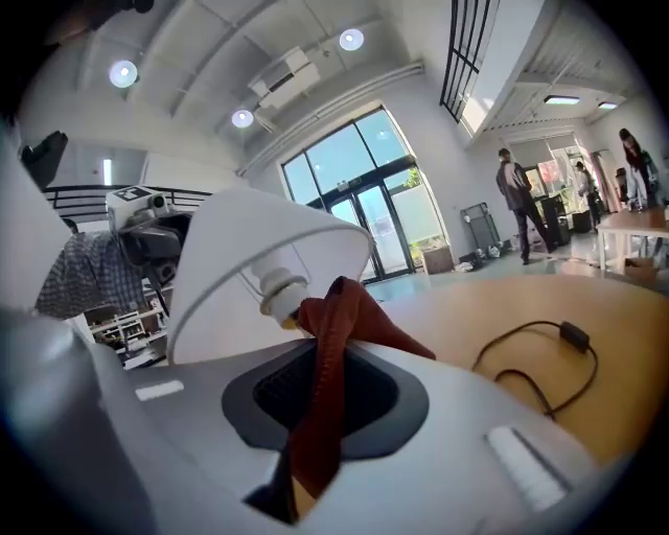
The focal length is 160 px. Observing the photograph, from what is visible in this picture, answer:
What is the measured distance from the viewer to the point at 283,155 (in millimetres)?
3997

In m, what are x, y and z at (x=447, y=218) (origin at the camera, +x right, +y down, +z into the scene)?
(2.365, -0.899, 2.752)

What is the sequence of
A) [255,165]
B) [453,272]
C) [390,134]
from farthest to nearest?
[255,165] → [390,134] → [453,272]

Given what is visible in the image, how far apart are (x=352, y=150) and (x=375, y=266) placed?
3.05 meters

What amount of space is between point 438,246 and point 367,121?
3.60 meters

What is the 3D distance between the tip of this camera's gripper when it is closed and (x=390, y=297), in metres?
2.75

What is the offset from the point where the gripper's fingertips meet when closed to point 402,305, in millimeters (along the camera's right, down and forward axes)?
(249, 96, 400)

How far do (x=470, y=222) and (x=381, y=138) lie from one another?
2.85 m

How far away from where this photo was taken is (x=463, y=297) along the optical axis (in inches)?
14.88

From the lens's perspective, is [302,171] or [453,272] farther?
[302,171]

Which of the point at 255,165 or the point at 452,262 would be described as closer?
the point at 452,262

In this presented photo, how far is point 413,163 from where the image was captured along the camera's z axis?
9.914 feet

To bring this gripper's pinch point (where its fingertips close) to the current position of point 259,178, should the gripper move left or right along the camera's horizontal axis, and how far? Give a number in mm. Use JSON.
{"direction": "left", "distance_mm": 2343}

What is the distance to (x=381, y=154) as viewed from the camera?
10.823ft

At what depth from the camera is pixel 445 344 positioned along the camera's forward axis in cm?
24.9

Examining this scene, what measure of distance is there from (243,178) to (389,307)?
5.79 m

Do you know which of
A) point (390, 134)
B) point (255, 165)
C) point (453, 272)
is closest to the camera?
point (453, 272)

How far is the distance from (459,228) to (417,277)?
1.35 m

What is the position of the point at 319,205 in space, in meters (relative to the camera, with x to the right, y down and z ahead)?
(-0.364, -1.565, 4.140)

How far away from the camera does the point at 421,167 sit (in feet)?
9.17

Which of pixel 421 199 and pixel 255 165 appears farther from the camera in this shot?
pixel 255 165

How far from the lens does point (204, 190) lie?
10.473 ft

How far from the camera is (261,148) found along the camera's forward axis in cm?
401.2

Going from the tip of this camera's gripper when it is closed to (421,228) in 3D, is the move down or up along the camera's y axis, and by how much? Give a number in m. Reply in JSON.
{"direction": "up", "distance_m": 0.833}

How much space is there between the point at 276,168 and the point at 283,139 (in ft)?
2.94

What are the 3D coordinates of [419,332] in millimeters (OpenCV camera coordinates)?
(205, 165, 325)

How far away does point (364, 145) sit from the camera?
3.41m
